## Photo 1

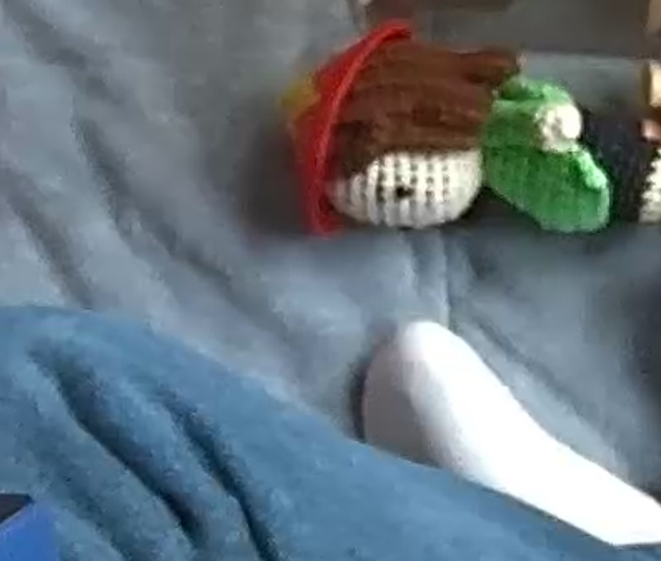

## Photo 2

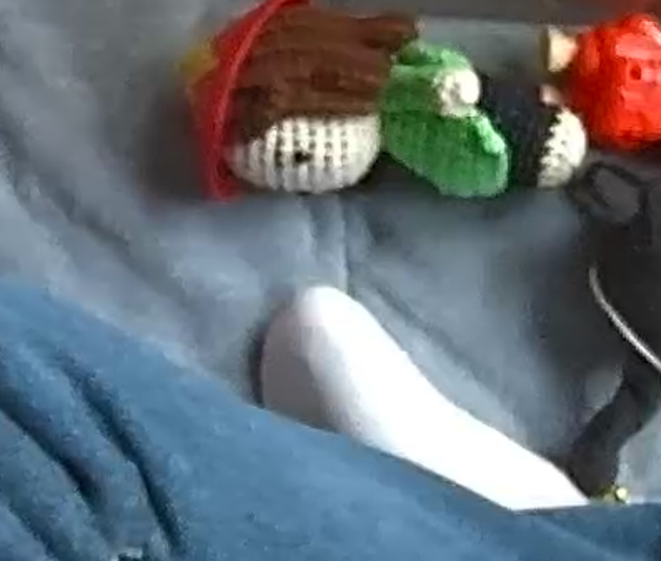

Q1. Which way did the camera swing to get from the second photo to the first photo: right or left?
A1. Left

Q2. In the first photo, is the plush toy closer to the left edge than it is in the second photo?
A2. No

